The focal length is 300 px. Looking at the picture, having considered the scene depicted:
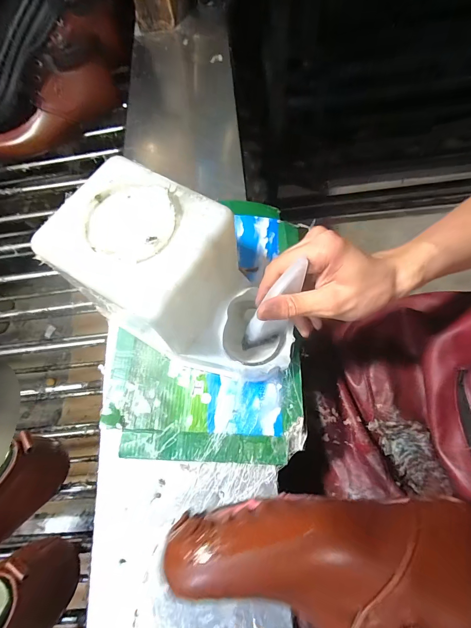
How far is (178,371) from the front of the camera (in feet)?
1.252

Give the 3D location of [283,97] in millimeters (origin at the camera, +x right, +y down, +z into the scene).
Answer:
(112, -508, 708)

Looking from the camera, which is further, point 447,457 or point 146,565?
point 447,457

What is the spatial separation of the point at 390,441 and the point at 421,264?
27.5 centimetres

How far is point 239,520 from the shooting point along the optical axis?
0.653ft

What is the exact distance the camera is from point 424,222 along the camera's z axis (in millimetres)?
1203

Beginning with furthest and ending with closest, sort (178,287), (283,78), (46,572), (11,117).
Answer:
(283,78)
(11,117)
(46,572)
(178,287)

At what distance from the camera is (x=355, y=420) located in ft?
1.385

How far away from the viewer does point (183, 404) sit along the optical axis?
0.368 meters

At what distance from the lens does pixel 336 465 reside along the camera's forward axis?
17.11 inches

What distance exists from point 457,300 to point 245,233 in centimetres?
36.1

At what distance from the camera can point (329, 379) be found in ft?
1.515

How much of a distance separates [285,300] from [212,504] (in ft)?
0.796

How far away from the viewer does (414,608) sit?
0.199 m

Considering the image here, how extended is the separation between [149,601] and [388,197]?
137.0 centimetres

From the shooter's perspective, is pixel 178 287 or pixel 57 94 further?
pixel 57 94

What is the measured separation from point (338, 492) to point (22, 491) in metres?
0.408

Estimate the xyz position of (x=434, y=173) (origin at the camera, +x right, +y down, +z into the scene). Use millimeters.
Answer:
(838, -591, 1269)

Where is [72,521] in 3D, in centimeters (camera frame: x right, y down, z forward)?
(-33.4, 42.6, 61.7)

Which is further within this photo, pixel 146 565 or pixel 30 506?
pixel 30 506

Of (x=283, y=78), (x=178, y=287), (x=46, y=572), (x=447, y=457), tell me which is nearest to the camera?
(x=178, y=287)

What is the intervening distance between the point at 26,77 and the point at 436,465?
884 millimetres

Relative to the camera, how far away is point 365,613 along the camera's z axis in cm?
19.1
